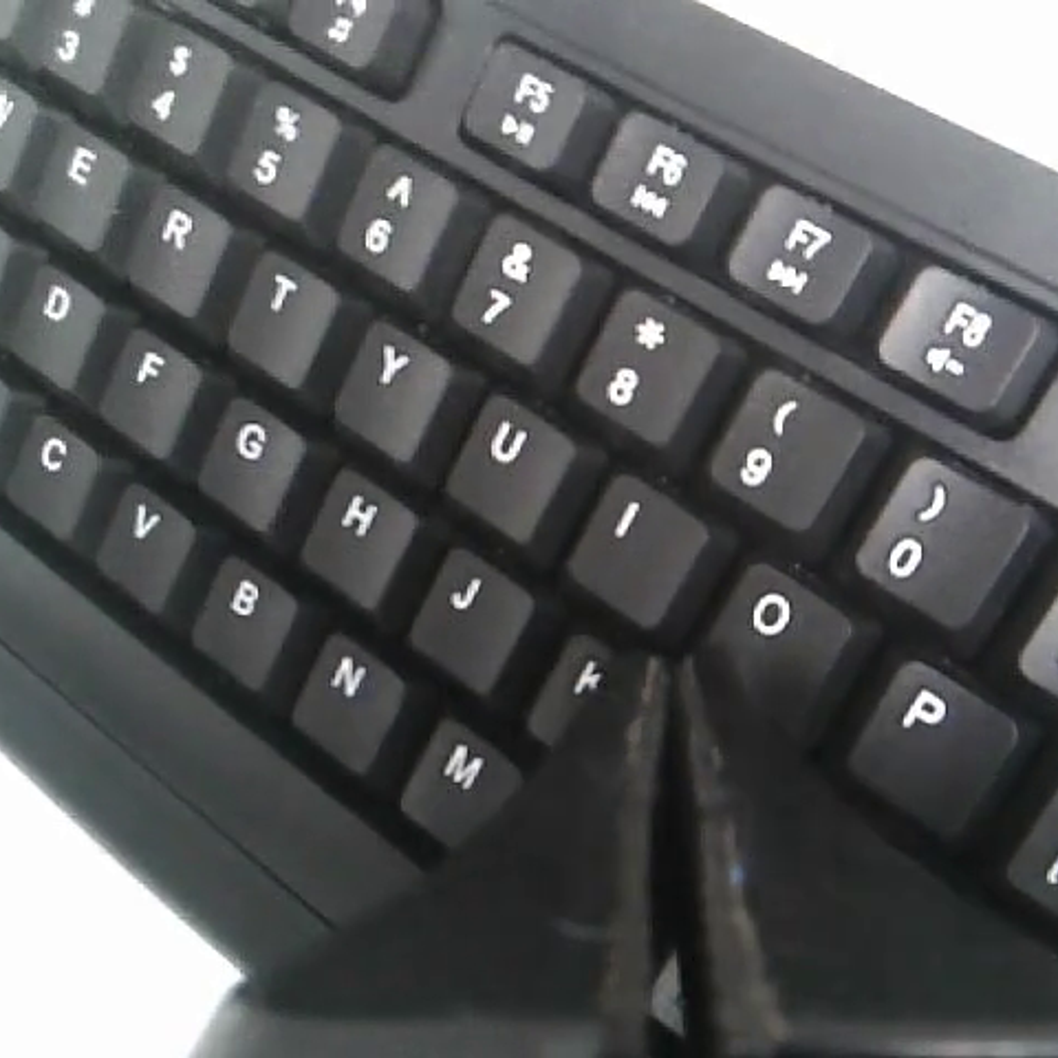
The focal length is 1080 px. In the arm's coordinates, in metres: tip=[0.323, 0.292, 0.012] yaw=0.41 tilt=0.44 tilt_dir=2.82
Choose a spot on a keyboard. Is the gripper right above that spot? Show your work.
Keyboard: at (417, 369)
Going straight down, the gripper lands at: (687, 772)
Gap right in the image ≈ -0.037 m
Gap up in the image ≈ 0.045 m
Image right, in the arm's axes = (cos(yaw), sin(yaw)) = (cos(0.41), sin(0.41)) = (0.917, 0.399)
Image up, in the arm's axes = (-sin(yaw), cos(yaw)) = (-0.399, 0.917)
Move = gap right × image right + gap up × image up = -0.037 × (0.917, 0.399) + 0.045 × (-0.399, 0.917) = (-0.052, 0.027) m
Target = tip + move = (0.323, 0.292) + (-0.052, 0.027) = (0.271, 0.319) m
Distance to move = √((-0.052)² + 0.027²) = 0.059 m
Lined up (within 0.02 m)? 0.059 ≥ 0.02, so no
